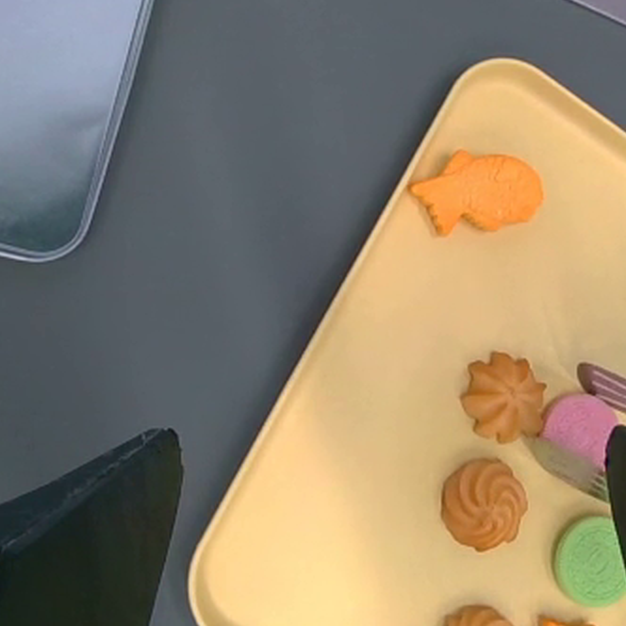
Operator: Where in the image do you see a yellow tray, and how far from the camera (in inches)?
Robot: (x=340, y=464), 13.1 in
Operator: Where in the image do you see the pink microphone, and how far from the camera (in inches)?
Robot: Can't see any pink microphone.
